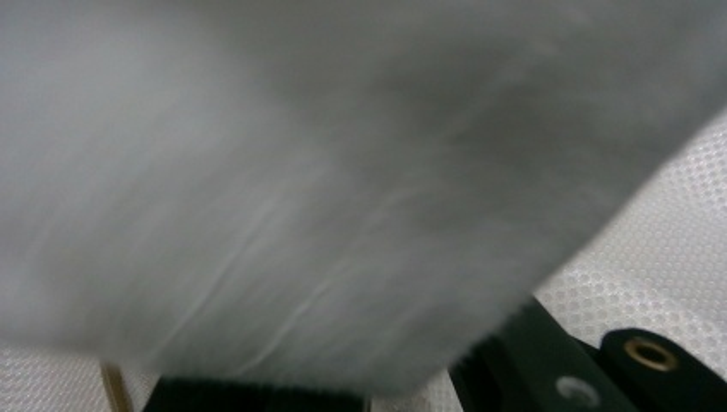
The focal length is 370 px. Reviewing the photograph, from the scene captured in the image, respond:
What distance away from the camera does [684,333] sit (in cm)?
11.4

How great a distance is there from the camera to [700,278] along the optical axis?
0.136 m

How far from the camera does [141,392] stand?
126 millimetres

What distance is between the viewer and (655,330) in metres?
0.115

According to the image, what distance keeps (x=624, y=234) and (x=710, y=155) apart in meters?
0.066

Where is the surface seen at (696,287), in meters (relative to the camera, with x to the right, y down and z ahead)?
(0.118, 0.029, 0.131)

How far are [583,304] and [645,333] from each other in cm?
6.8

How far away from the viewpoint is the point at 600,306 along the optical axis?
0.124 m

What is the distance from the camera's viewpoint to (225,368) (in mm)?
60

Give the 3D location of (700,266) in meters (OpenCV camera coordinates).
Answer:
(0.128, 0.023, 0.140)

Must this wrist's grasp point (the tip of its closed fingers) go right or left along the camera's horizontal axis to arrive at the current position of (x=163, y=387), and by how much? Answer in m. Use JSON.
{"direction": "left", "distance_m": 0.038}

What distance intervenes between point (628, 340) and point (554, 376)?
0.020 m

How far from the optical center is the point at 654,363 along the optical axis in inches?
2.26

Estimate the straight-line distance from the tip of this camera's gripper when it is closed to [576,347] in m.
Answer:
0.062

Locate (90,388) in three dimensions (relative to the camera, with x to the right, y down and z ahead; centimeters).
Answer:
(-9.4, 6.3, 12.8)

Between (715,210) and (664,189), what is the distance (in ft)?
0.061

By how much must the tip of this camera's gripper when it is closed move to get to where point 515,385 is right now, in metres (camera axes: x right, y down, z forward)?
(0.013, 0.019, -0.060)

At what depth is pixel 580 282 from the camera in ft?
0.429

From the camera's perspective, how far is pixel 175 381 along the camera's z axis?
0.182ft

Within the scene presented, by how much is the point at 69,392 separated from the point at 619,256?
0.203 metres
